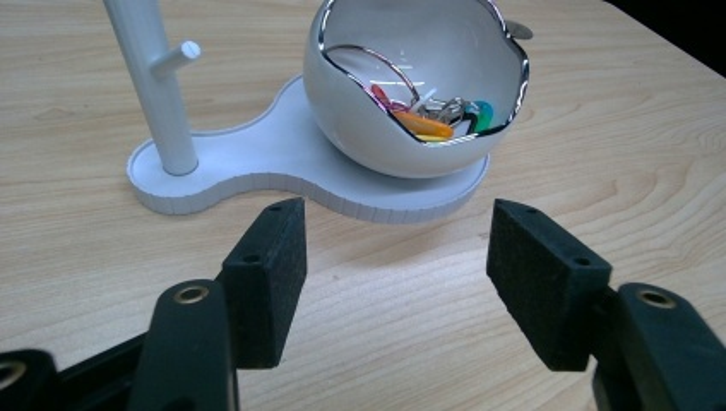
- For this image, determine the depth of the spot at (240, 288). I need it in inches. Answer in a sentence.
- In this image, the depth of the spot at (240, 288) is roughly 2.9 in.
